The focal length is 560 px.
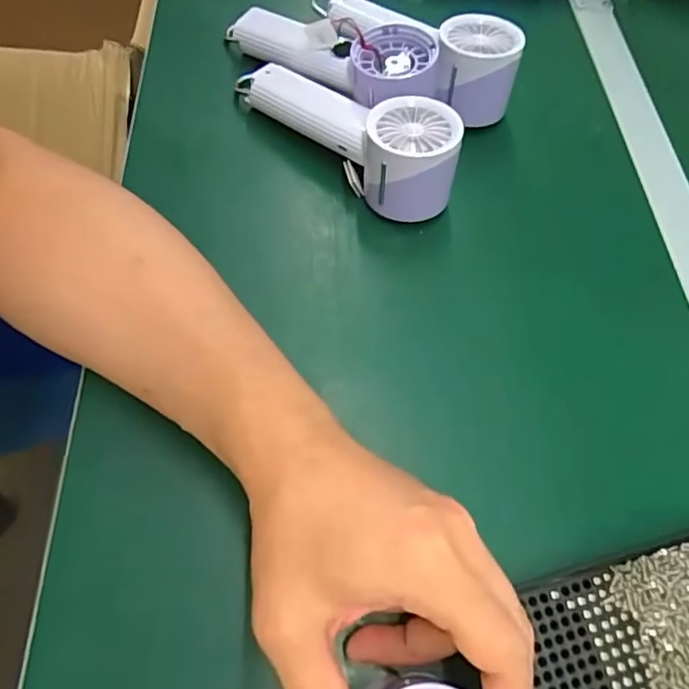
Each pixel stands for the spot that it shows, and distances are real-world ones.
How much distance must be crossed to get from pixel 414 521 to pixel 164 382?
13.5 centimetres

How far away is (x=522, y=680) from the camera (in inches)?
8.56

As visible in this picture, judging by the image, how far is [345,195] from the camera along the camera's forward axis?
1.317ft

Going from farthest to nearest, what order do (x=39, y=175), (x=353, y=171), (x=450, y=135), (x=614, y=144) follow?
(x=614, y=144), (x=353, y=171), (x=450, y=135), (x=39, y=175)

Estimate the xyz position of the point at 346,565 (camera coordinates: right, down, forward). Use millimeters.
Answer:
(1, 81, 216)

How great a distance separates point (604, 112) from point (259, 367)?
0.389 meters

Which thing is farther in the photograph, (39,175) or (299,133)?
(299,133)

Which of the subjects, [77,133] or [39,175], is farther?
[77,133]

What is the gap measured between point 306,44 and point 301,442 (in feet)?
1.032

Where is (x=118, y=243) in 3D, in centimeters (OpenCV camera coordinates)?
(-11.9, -5.4, 29.3)

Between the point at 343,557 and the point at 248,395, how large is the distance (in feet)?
0.277

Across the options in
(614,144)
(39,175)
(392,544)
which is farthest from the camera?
(614,144)

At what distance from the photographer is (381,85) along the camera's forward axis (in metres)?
0.368

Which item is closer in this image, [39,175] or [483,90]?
[39,175]

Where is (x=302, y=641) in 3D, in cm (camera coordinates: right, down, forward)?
(-1.5, 10.8, 21.9)

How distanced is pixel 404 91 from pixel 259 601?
0.314 m

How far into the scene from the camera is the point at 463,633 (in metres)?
0.214

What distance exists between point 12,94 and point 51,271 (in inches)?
11.28

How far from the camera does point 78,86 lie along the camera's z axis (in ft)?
1.532

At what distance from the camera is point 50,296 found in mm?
289

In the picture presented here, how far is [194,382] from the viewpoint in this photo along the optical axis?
26.9cm

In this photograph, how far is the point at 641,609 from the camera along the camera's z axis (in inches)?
11.33

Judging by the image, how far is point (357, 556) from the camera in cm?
21.6
